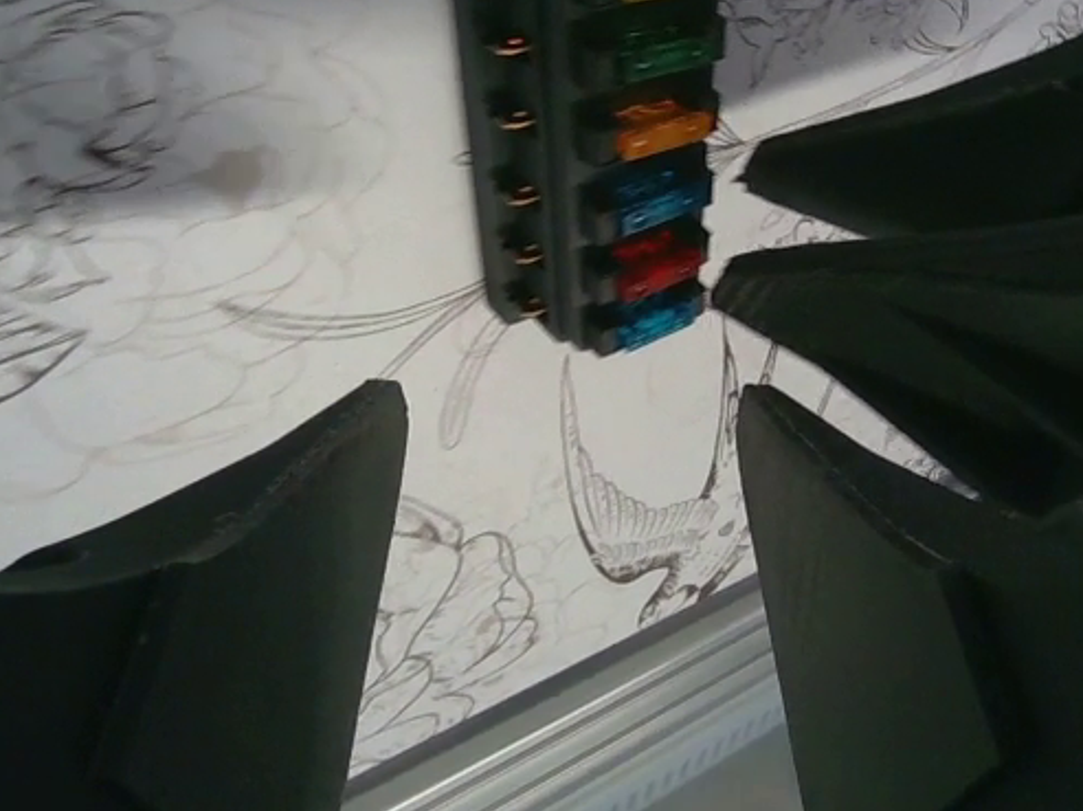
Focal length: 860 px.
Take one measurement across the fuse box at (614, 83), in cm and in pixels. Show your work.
Actual size ≈ 5.0 cm
Edge pixels: (463, 101), (712, 72)
Size in the image = √((712 − 463)² + (101 − 72)²) = 251 px
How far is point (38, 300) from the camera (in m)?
0.152
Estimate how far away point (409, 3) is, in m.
0.160
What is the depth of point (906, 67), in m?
0.248
